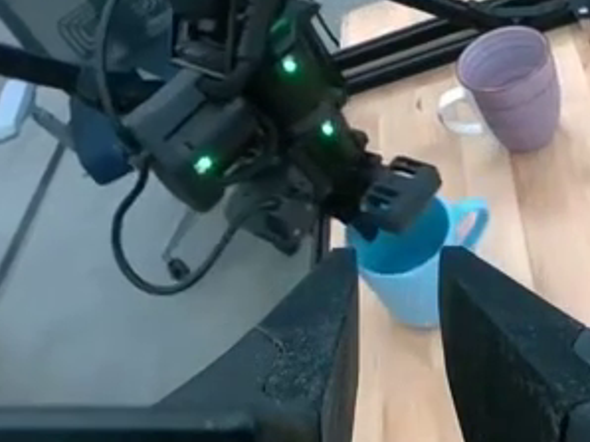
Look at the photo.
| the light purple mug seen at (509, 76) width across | 101 millimetres |
